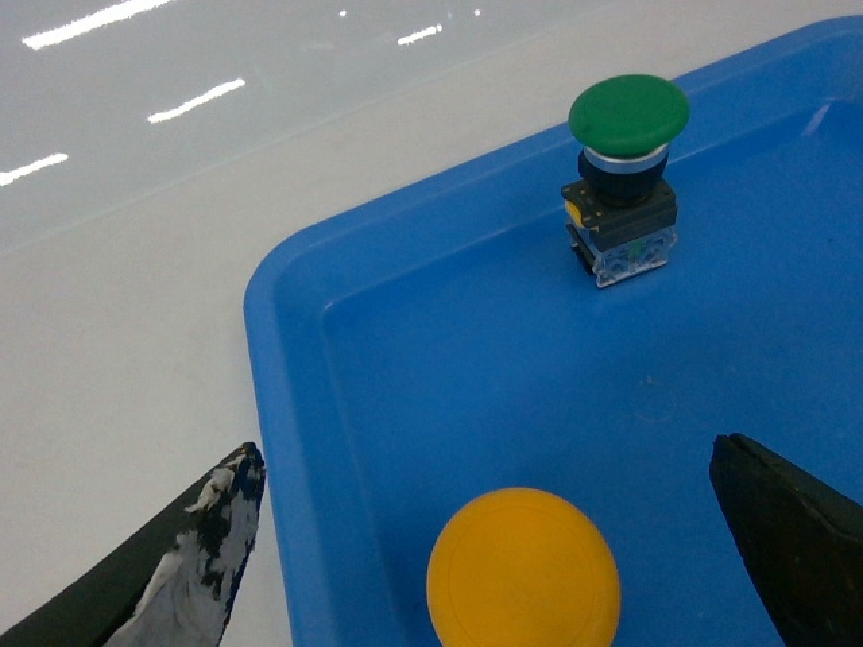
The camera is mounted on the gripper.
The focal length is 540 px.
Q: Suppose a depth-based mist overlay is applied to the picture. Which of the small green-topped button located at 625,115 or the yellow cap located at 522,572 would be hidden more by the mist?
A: The small green-topped button.
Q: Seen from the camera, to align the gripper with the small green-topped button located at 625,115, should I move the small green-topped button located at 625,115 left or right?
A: Left.
